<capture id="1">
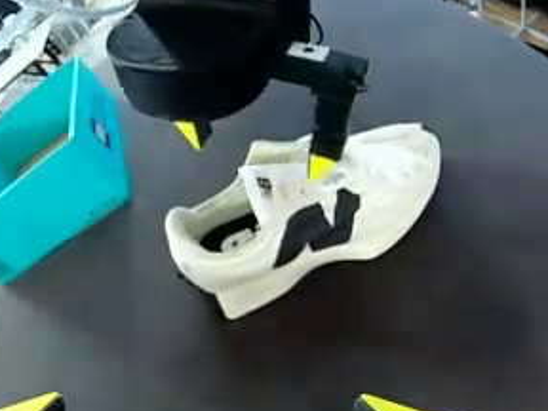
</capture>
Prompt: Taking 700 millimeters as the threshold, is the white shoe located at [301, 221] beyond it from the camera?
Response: No

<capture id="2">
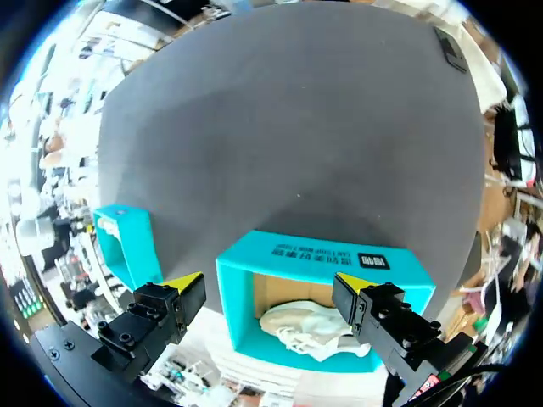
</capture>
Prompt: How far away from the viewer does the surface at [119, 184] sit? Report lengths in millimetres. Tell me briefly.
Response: The surface at [119, 184] sits about 591 millimeters away.

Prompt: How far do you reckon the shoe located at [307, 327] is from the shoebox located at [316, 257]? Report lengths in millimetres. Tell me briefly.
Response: It comes to 189 millimeters.

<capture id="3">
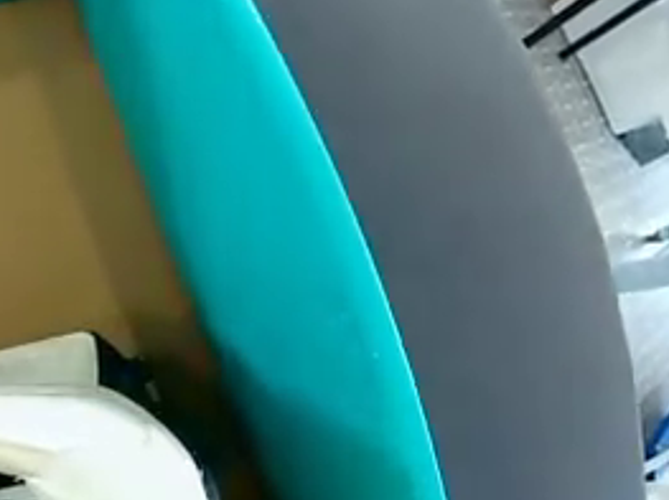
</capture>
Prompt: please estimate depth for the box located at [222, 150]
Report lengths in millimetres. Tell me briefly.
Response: It's 154 millimeters away.

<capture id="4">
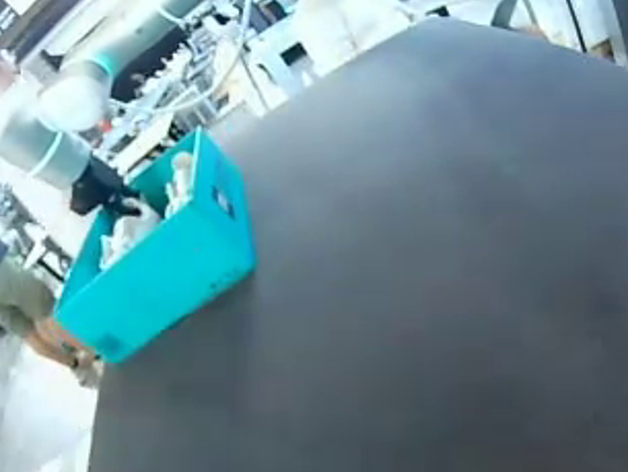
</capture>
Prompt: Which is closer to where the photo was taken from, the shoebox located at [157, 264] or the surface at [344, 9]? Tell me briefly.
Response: The nearer one is the shoebox located at [157, 264].

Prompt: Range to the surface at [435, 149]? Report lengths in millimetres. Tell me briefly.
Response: Around 586 millimeters.

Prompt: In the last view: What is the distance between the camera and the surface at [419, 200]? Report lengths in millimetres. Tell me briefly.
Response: I'd say 524 millimeters.

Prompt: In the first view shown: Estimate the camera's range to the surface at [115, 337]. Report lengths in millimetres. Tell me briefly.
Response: Approximately 434 millimeters.

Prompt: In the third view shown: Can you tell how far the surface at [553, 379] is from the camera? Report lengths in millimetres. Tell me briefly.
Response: About 340 millimeters.

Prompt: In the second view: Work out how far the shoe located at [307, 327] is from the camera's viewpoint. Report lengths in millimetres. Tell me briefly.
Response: The camera is 330 millimeters from the shoe located at [307, 327].

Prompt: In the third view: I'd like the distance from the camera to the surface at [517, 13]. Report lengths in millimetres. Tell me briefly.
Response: Roughly 1695 millimeters from the viewpoint.

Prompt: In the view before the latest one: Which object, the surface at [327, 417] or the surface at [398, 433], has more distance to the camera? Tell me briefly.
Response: The surface at [327, 417] is farther.

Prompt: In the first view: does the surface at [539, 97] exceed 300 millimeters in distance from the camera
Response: Yes

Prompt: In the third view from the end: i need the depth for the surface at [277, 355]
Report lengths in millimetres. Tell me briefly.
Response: Its depth is about 338 millimeters.

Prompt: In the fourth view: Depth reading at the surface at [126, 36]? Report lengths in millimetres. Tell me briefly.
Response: Roughly 641 millimeters.

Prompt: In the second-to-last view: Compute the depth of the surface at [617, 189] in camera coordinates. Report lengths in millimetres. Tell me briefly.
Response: It's 1737 millimeters away.

